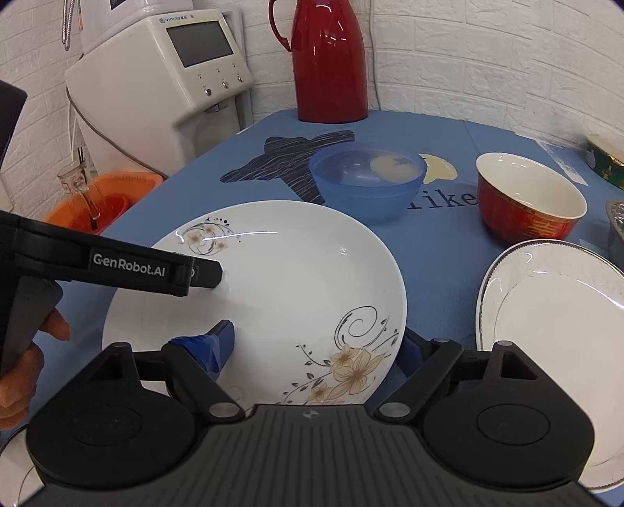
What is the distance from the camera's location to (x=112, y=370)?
0.069m

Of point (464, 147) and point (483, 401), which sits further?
point (464, 147)

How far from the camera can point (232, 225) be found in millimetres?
192

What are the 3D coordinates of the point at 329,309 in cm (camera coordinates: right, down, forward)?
(1.0, 3.0, 15.5)

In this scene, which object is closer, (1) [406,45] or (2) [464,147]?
(2) [464,147]

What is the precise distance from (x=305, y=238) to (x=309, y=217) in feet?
0.043

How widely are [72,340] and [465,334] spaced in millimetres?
293

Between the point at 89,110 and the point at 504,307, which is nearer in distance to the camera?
the point at 504,307

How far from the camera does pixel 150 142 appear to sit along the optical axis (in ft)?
1.689

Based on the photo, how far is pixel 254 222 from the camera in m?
0.190

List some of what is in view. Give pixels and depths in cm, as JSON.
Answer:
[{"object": "grey-rimmed plate", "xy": [558, 312], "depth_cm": 14.6}, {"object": "white floral plate", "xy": [296, 289], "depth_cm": 16.9}]

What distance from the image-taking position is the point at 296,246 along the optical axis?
0.593ft

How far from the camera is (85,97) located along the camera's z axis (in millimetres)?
471

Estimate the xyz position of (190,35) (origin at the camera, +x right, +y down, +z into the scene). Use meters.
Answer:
(-0.236, -0.426, 0.408)

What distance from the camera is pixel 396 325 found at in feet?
0.381

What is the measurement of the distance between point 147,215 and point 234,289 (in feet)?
0.675

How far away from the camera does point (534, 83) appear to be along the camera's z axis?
0.374 meters

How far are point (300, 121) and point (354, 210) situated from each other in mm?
353
